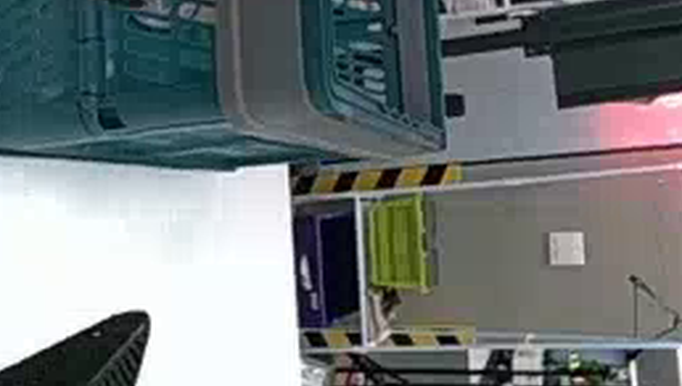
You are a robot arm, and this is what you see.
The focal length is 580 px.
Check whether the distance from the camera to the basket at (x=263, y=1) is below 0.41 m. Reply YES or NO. YES
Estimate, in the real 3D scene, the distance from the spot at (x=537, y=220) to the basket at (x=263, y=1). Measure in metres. about 2.05 m
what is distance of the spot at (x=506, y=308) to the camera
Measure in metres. about 2.20 m
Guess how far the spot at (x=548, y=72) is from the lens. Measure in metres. about 2.15 m
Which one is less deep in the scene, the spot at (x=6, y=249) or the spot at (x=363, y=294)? the spot at (x=6, y=249)
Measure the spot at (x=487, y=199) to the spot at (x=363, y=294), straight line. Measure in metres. about 0.64 m
